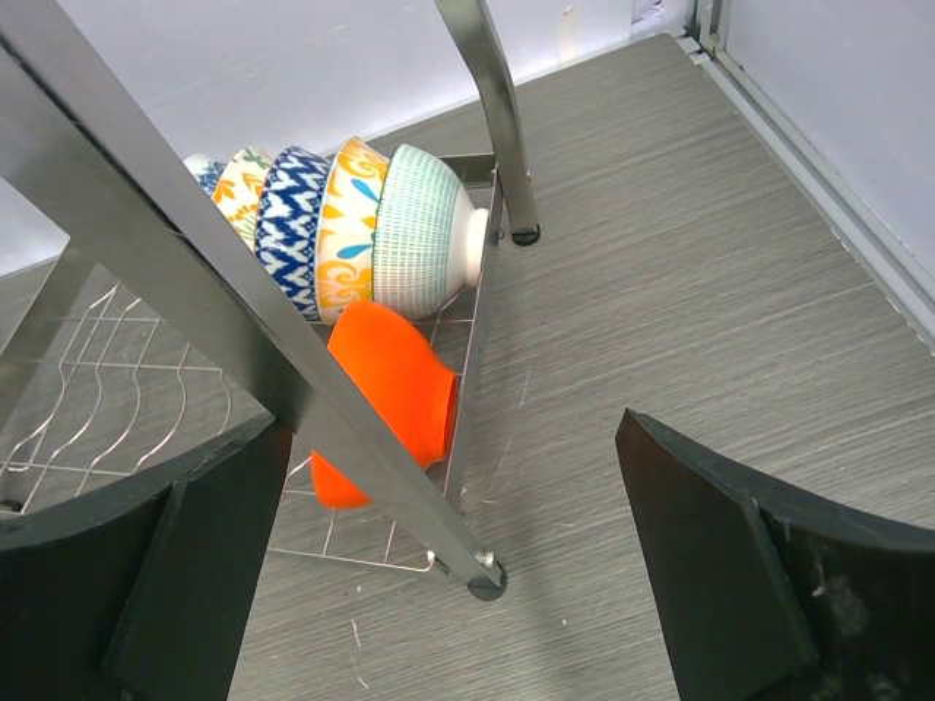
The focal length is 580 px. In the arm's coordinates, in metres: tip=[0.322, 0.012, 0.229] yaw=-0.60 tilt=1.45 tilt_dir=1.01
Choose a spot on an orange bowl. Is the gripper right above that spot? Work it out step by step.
Orange bowl: pixel (382, 351)
Spot straight below the gripper: (550, 587)
Gap right in the picture ≈ -0.059 m
Gap up in the picture ≈ 0.086 m
Picture right, in the arm's axes = (cos(yaw), sin(yaw)) = (cos(-0.60), sin(-0.60)) = (0.825, -0.565)
Picture up, in the arm's axes = (-sin(yaw), cos(yaw)) = (0.565, 0.825)
Move = gap right × picture right + gap up × picture up = -0.059 × (0.825, -0.565) + 0.086 × (0.565, 0.825) = (0.000, 0.104) m
New position = tip + move = (0.322, 0.012) + (0.000, 0.104) = (0.322, 0.116) m
Distance to move = √(0.000² + 0.104²) = 0.104 m
Lined up (within 0.02 m)? 0.104 ≥ 0.02, so no
